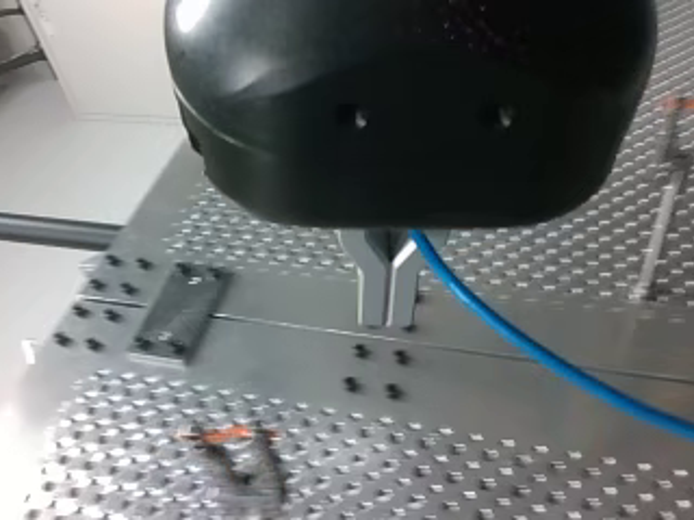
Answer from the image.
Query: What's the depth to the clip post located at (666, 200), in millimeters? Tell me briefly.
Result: Around 437 millimetres.
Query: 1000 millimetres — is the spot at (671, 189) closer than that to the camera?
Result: yep
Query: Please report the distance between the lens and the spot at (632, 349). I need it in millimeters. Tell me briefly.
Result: 462 millimetres, roughly.
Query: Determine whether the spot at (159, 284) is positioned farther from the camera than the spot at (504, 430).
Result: yep
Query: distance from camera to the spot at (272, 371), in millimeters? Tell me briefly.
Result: Close to 483 millimetres.
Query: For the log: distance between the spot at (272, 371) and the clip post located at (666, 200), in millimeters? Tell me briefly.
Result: About 295 millimetres.
